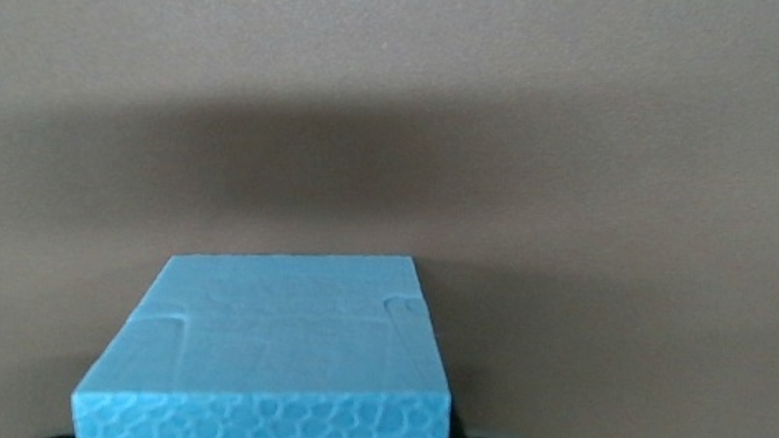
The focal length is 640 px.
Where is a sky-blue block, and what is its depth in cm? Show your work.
Position in the image: (254, 368)
Edges: (88, 374), (440, 362)
Size in pixels = √((440 - 88)² + (374 - 362)²) = 352 px
Actual size ≈ 6.0 cm
Depth = focal length · actual size / size in pixels = 640 · 6.0 / 352 = 10.9 cm
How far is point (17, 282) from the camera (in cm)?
15.7
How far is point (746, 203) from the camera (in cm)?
14.9
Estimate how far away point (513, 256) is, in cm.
15.3
